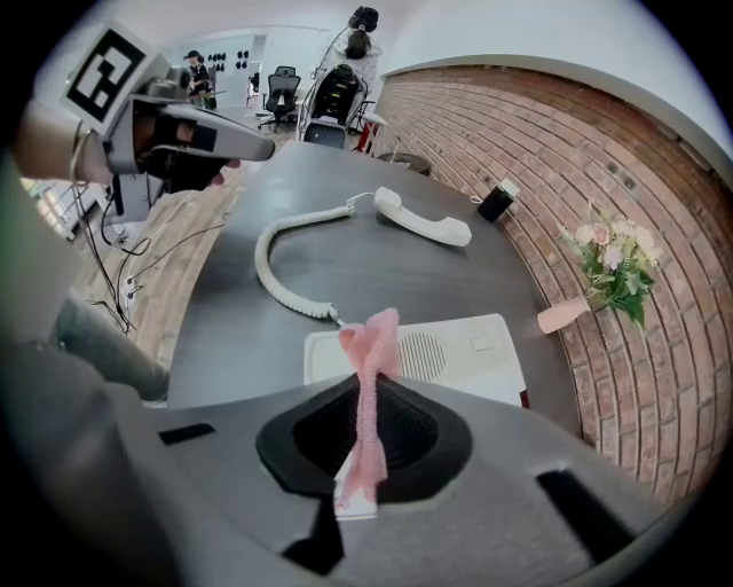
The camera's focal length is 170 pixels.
- Which sits in front relative to the camera, point (460, 272) or point (454, 195)?
- Point (460, 272)
- Which object, point (515, 303) or point (252, 165), has more distance to the camera?
- Point (252, 165)
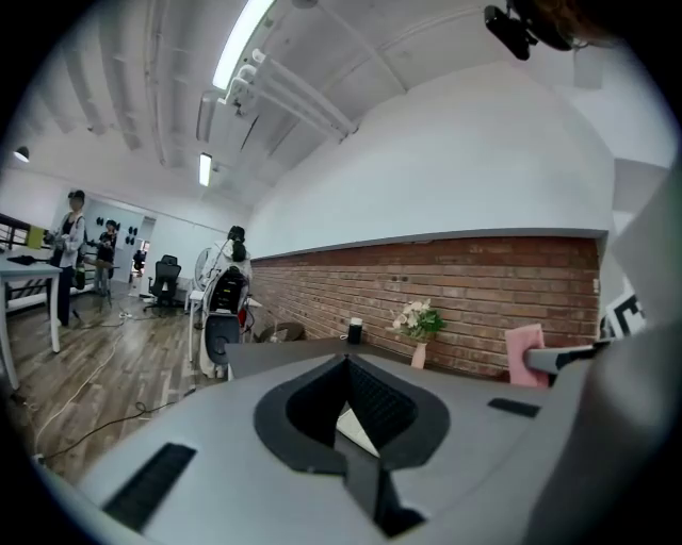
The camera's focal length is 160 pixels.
- Which sits in front relative to the camera, point (329, 251) or point (378, 310)?
- Point (378, 310)
- Which object, point (429, 194) or point (295, 223), has more distance to the camera?
- Point (295, 223)
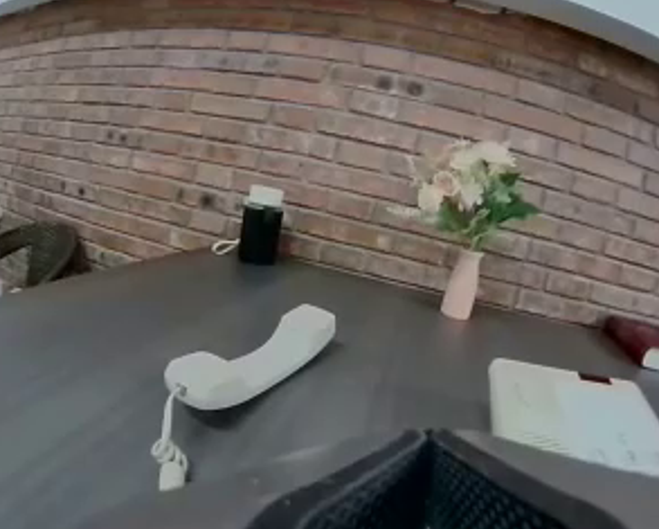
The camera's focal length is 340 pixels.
- Which sits in front relative to the camera, point (331, 397) or point (302, 95)?
- Point (331, 397)
- Which object, point (538, 431) or point (178, 64), has more distance to the camera?
- Point (178, 64)
